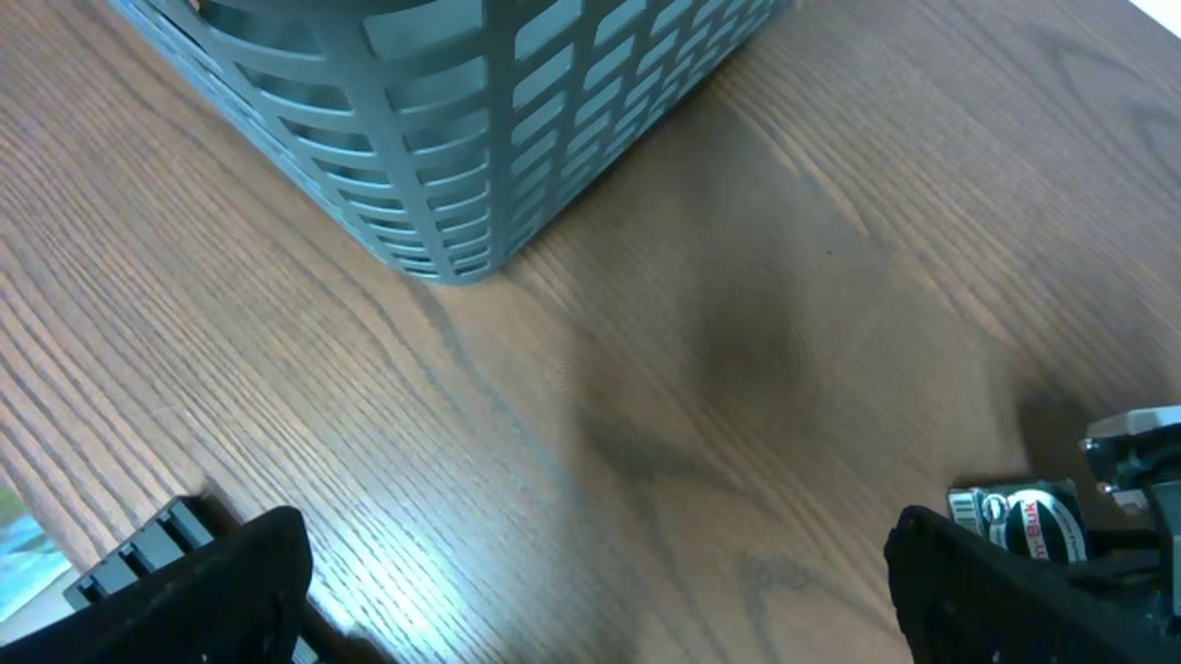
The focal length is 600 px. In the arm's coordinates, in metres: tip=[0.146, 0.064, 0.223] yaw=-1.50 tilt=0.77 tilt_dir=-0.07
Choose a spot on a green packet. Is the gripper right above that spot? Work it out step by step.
Green packet: pixel (1026, 515)
Where the gripper would land: (534, 528)
Error right in the picture: about 0.269 m
Error up in the picture: about 0.008 m
Picture right, in the arm's axes = (cos(yaw), sin(yaw)) = (cos(-1.50), sin(-1.50)) = (0.071, -0.997)
Picture up, in the arm's axes = (-sin(yaw), cos(yaw)) = (0.997, 0.071)
Move = error right * picture right + error up * picture up = 0.269 * (0.071, -0.997) + 0.008 * (0.997, 0.071) = (0.027, -0.268) m
New position = tip + move = (0.146, 0.064) + (0.027, -0.268) = (0.173, -0.204) m
Length of the move = sqrt(0.027^2 + (-0.268)^2) = 0.269 m
Lined up (within 0.02 m)? 0.269 >= 0.02, so no
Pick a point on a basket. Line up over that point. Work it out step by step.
Basket: pixel (440, 111)
Where the gripper would land: (534, 528)
Error right in the picture: about -0.037 m
Error up in the picture: about 0.106 m
Picture right, in the arm's axes = (cos(yaw), sin(yaw)) = (cos(-1.50), sin(-1.50)) = (0.071, -0.997)
Picture up, in the arm's axes = (-sin(yaw), cos(yaw)) = (0.997, 0.071)
Move = error right * picture right + error up * picture up = -0.037 * (0.071, -0.997) + 0.106 * (0.997, 0.071) = (0.103, 0.044) m
New position = tip + move = (0.146, 0.064) + (0.103, 0.044) = (0.249, 0.108) m
Length of the move = sqrt(0.103^2 + 0.044^2) = 0.112 m
Lined up already (within 0.02 m)? 0.112 >= 0.02, so no
